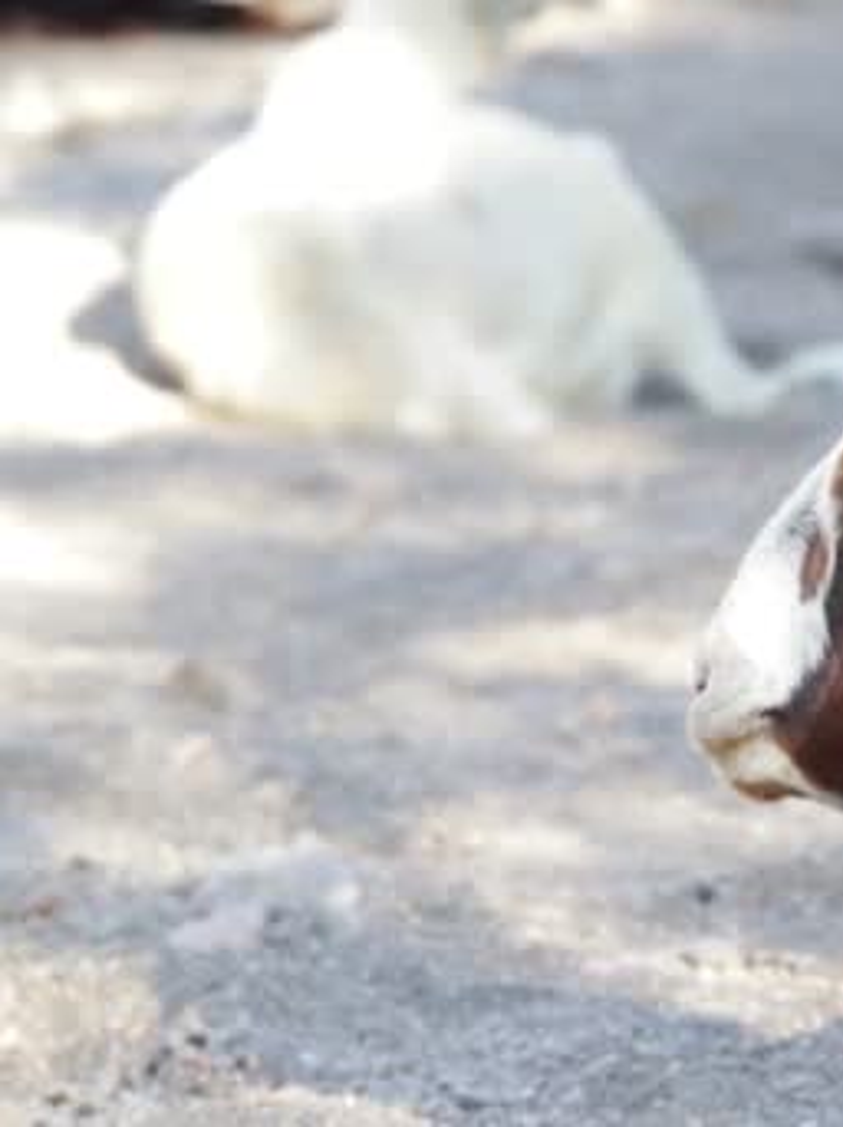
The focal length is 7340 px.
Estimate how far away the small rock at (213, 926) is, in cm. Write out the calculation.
Edge pixels: (167, 936), (268, 920)
Real size ≈ 14.4 cm
Size in the image = √((268 - 167)² + (936 - 920)²) = 102 px
Depth = focal length · real size / size in the image = 7340 · 14.4 / 102 = 1036.2 cm
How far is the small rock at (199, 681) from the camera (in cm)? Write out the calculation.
Edge pixels: (163, 679), (229, 702)
Real size ≈ 12.3 cm
Size in the image = √((229 - 163)² + (702 - 679)²) = 70 px
Depth = focal length · real size / size in the image = 7340 · 12.3 / 70 = 1289.7 cm
